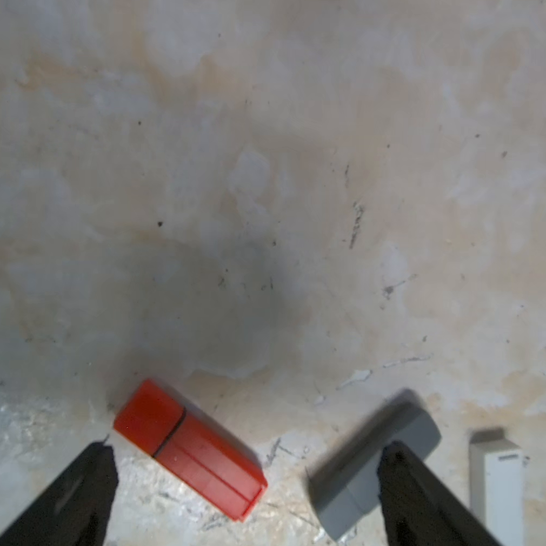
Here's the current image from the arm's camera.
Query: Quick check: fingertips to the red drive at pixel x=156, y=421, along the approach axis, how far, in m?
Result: Something like 0.021 m.
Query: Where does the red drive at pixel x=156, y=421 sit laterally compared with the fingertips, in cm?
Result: Close to 3.3 cm to the left.
